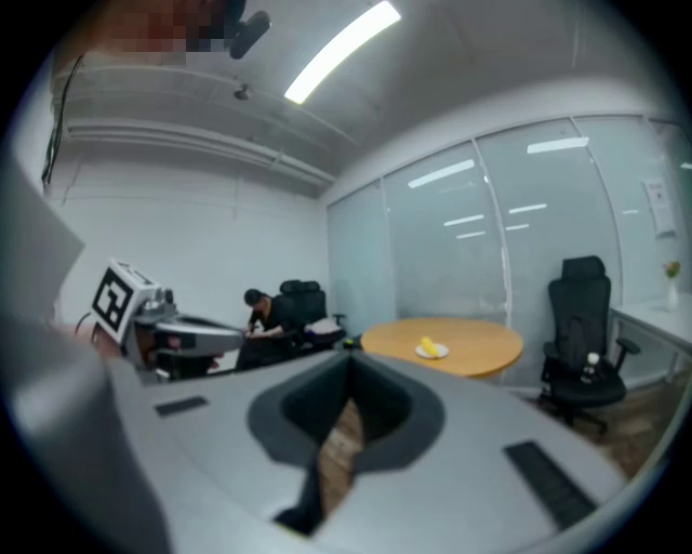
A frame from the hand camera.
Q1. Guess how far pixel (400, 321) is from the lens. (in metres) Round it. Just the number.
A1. 1.4

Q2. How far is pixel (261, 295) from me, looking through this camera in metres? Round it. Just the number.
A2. 1.4

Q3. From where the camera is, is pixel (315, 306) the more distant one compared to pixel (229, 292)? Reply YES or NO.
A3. YES

